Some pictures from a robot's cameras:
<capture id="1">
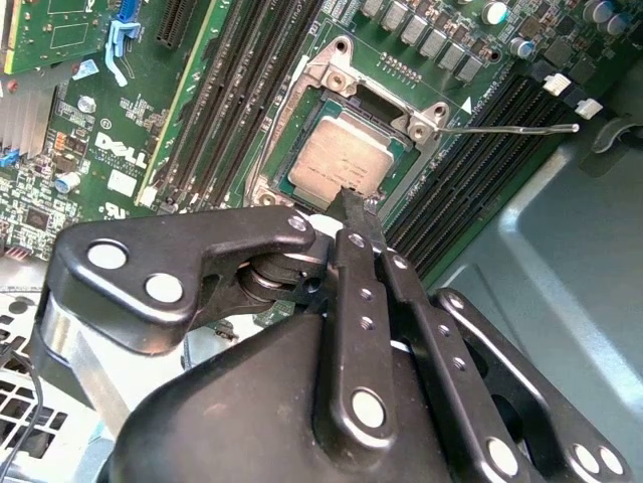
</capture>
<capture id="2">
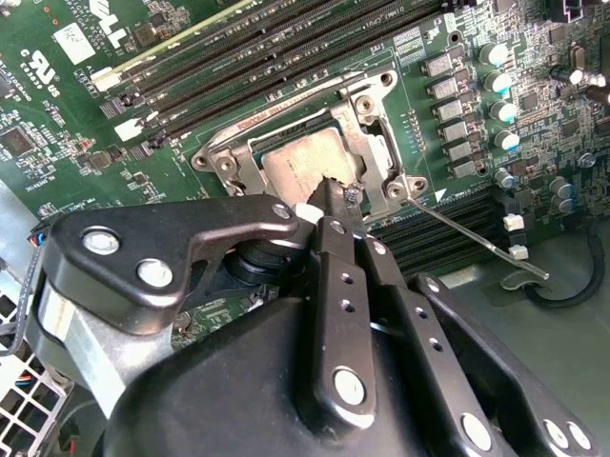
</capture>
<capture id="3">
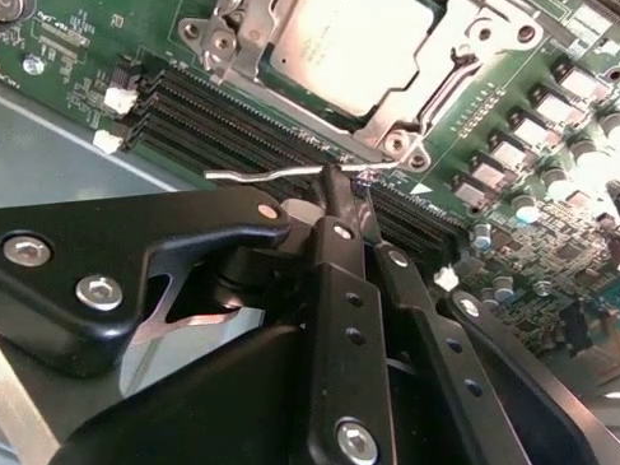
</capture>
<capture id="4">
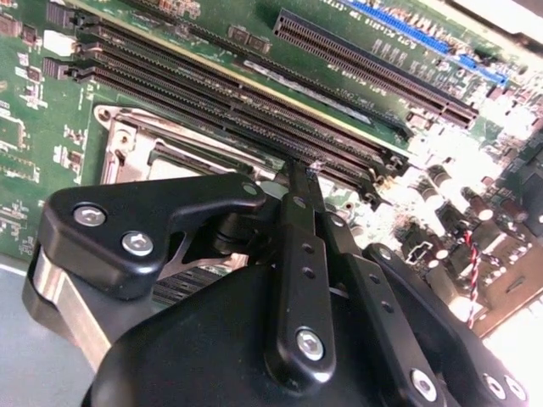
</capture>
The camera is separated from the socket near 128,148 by 15.6 cm.
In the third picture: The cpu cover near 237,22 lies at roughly 16.4 cm from the camera.
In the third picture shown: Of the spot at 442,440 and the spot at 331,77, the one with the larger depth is the spot at 331,77.
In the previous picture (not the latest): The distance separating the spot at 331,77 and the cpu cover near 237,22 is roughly 3.6 cm.
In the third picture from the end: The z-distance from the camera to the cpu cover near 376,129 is 17.6 cm.
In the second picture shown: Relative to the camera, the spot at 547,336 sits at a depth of 17.3 cm.
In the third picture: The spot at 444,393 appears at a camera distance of 8.1 cm.
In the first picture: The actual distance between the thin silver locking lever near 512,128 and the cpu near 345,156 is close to 7.6 cm.
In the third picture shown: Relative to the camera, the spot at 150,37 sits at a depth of 17.7 cm.
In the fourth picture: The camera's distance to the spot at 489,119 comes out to 14.7 cm.
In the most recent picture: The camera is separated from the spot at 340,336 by 7.7 cm.
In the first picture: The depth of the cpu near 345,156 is 19.4 cm.
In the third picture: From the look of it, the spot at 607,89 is 16.1 cm from the camera.
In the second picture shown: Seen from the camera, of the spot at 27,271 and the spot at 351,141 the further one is the spot at 27,271.
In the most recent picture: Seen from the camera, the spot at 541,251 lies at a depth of 15.5 cm.
